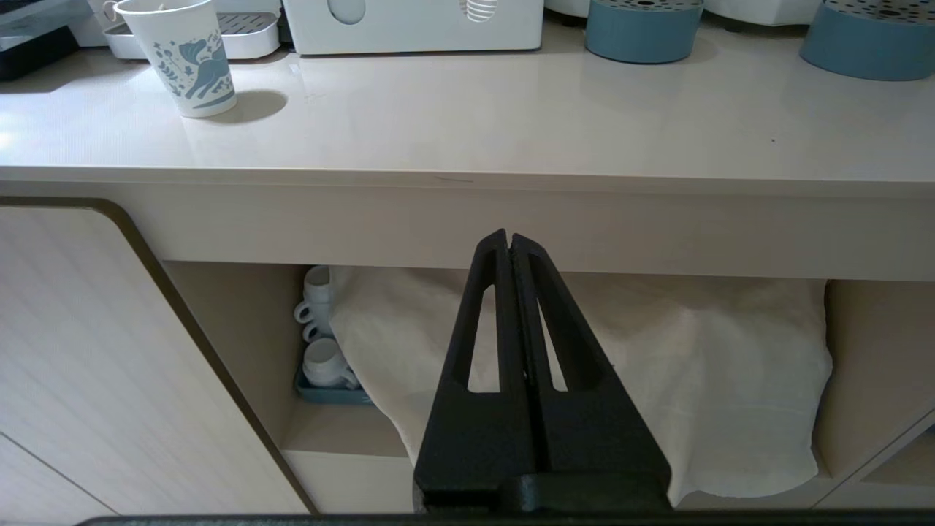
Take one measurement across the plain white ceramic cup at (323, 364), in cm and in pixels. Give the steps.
Actual size ≈ 8.0 cm
Endpoints: (311, 342), (336, 386)
Size in pixels = √((336 - 311)² + (386 - 342)²) = 51 px
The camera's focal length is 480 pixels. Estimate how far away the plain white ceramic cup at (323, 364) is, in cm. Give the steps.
Depth = focal length × actual size / size in pixels = 480 × 8.0 / 51 = 75.3 cm
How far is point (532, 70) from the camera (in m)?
0.491
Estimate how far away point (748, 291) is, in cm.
63.4
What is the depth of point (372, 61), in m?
0.519
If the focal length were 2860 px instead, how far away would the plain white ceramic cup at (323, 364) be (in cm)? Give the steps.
Depth = focal length × actual size / size in pixels = 2860 × 8.0 / 51 = 448.6 cm
